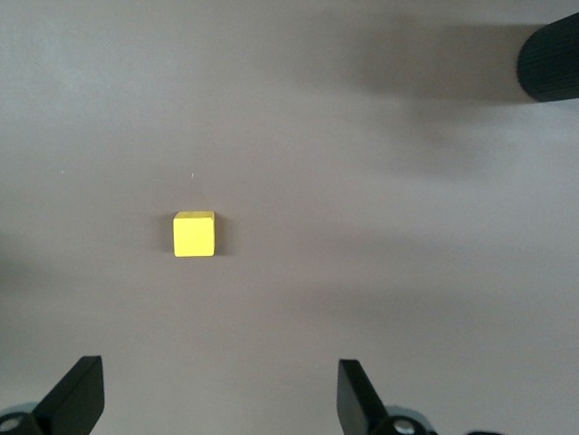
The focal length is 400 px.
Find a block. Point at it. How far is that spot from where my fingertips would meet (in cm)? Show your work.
Where the fingertips would meet: at (224, 369), depth ≈ 16.4 cm
Block: at (193, 234), depth ≈ 50.1 cm
Forward = object depth - fingertip depth = 50.1 - 16.4 = 33.7 cm
Right of the fingertips ≈ -6.0 cm
Down from the fingertips ≈ -4.6 cm
Distance = sqrt(forward^2 + right^2 + down^2) = sqrt(33.7^2 + (-6.0)^2 + (-4.6)^2) = 34.5 cm
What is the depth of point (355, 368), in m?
0.135
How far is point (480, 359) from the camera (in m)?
0.599
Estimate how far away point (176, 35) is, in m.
0.501
